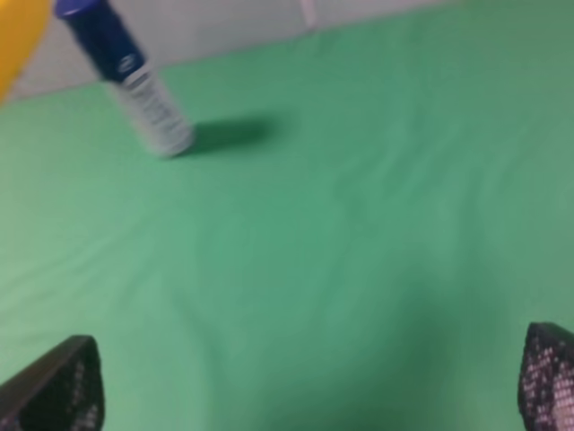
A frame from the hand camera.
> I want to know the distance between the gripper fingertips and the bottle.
0.433 m
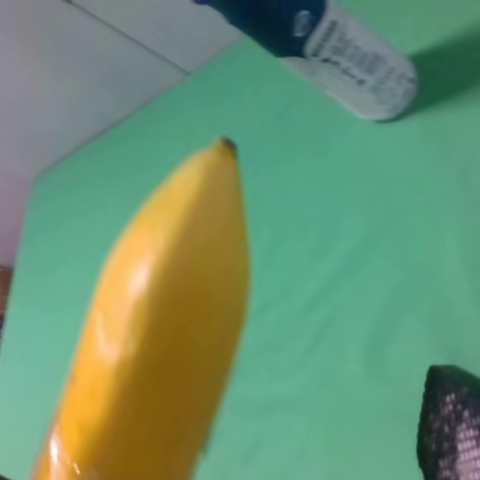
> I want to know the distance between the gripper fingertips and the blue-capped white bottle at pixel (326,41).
0.320 m
